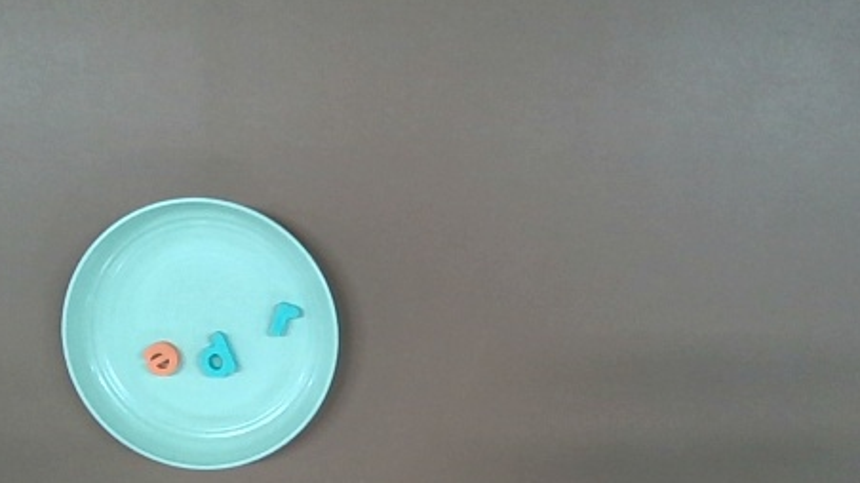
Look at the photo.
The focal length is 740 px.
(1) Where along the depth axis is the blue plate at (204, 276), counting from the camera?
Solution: 53.8 centimetres
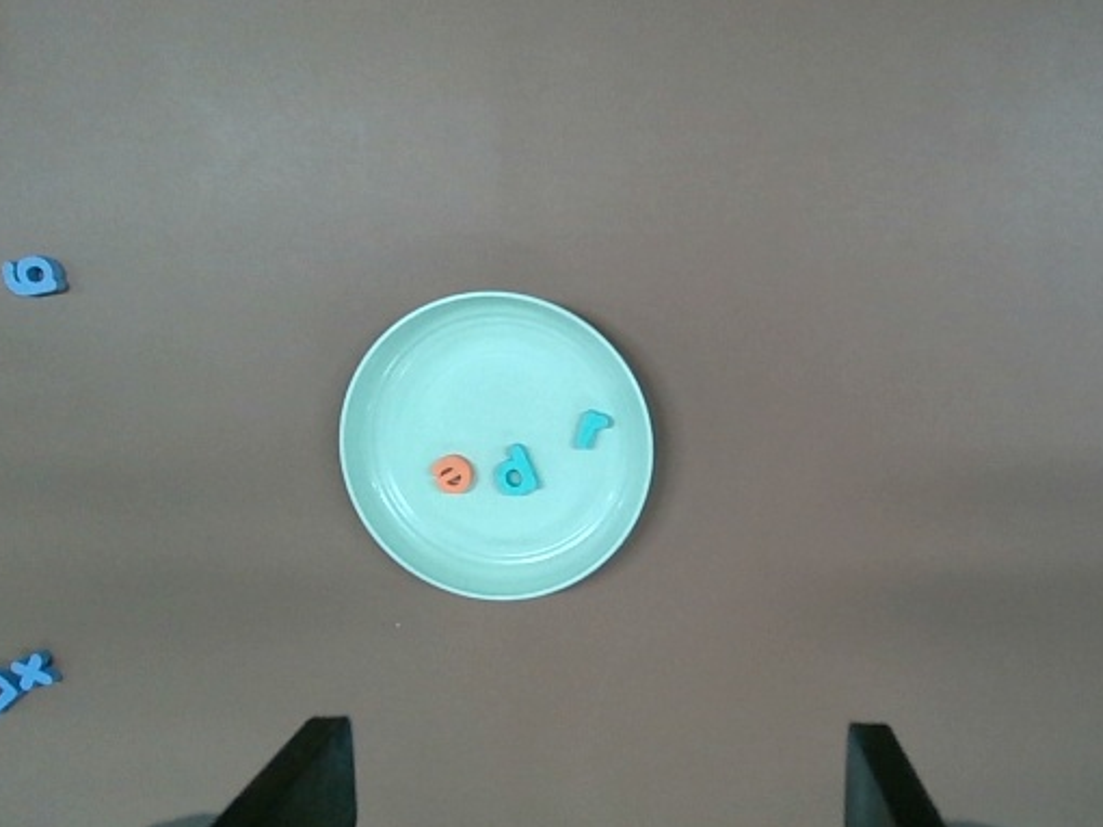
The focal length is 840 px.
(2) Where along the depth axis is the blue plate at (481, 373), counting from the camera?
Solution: 53.8 centimetres
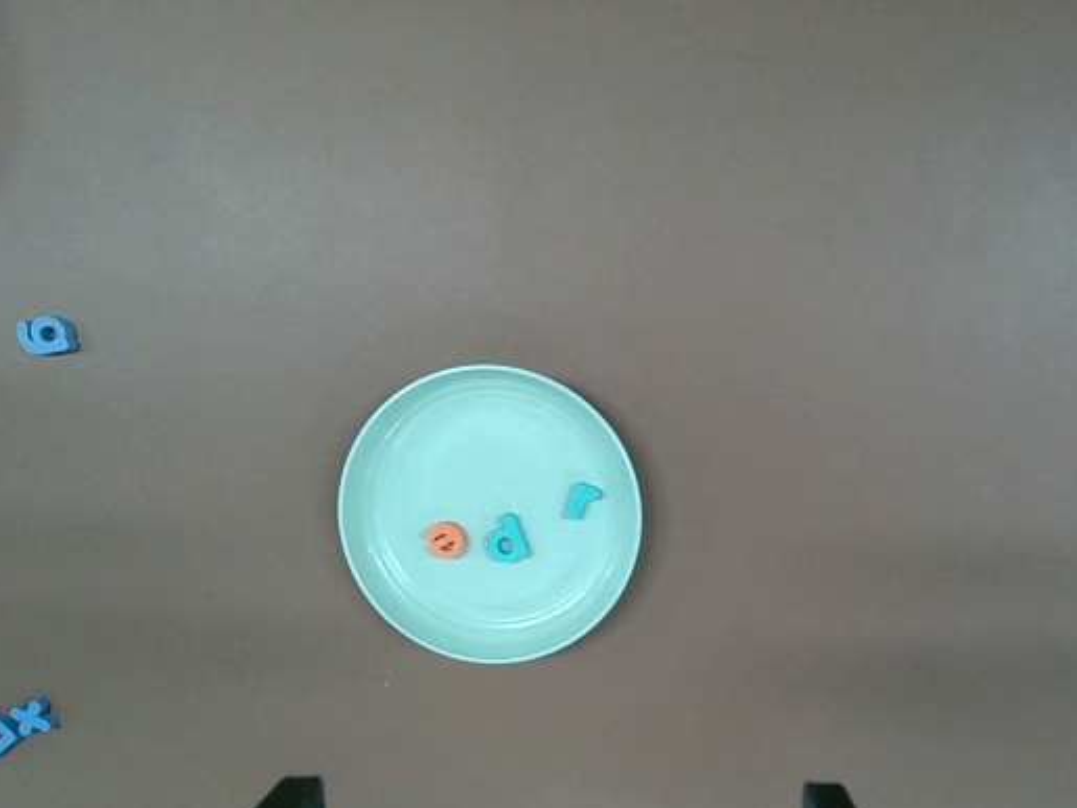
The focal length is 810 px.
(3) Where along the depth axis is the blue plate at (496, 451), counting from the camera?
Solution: 53.9 centimetres
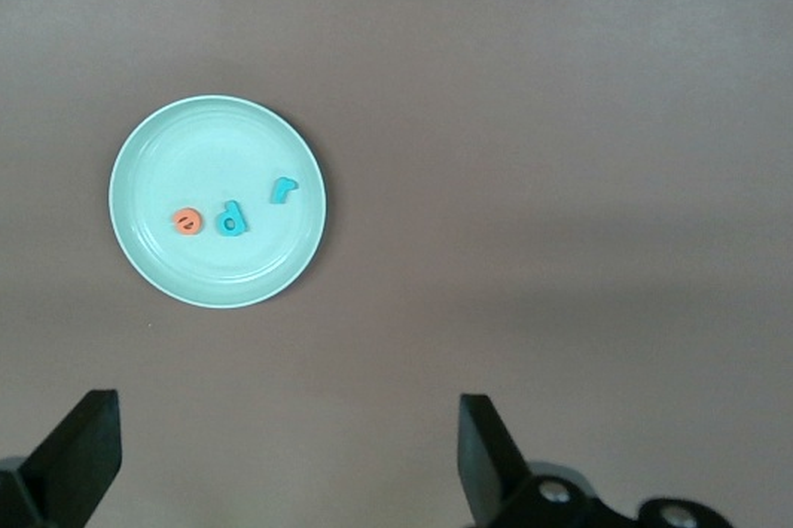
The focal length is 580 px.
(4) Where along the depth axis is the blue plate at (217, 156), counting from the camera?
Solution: 53.7 centimetres
